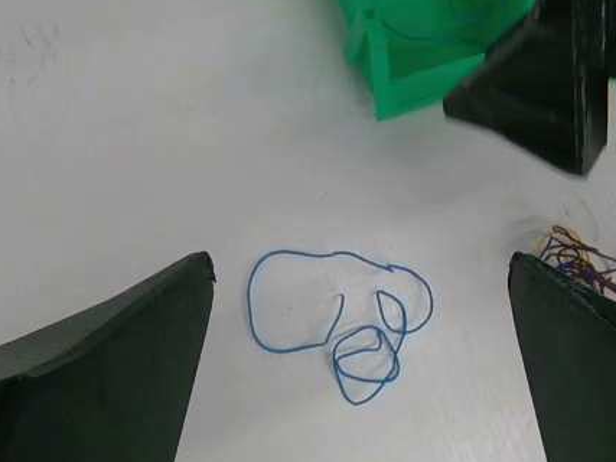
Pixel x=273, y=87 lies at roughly forty-one centimetres from the camera.
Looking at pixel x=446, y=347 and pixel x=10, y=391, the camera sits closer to pixel x=10, y=391.
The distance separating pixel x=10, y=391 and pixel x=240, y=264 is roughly thirty-two centimetres.
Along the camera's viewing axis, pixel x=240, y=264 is forty centimetres out.
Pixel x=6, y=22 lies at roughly forty-one centimetres from the camera.
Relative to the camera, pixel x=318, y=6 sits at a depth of forty-two centimetres.
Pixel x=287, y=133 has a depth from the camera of forty-one centimetres.
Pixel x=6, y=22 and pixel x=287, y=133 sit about twenty-one centimetres from each other.
